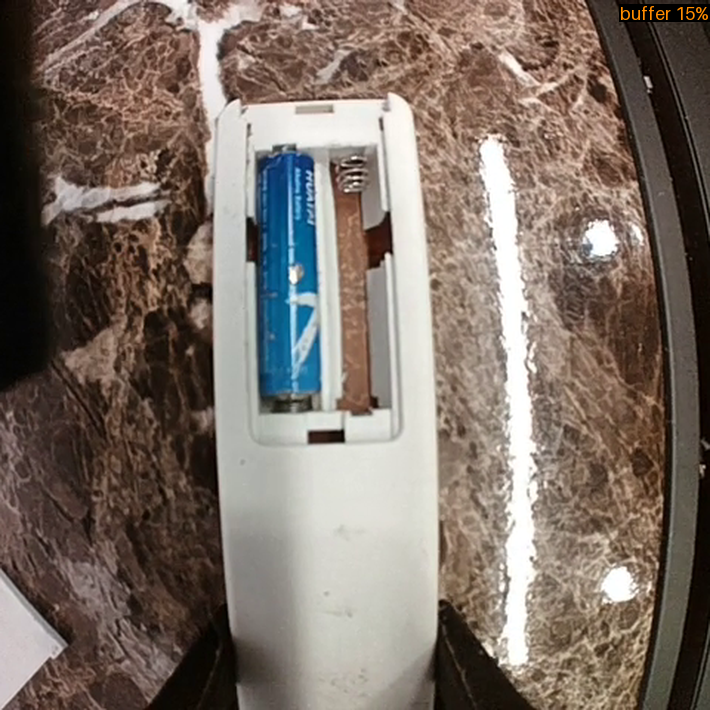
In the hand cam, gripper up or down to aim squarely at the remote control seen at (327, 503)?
Needs to go up.
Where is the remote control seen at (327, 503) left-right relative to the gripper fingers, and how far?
Just about 0.2 centimetres to the left.
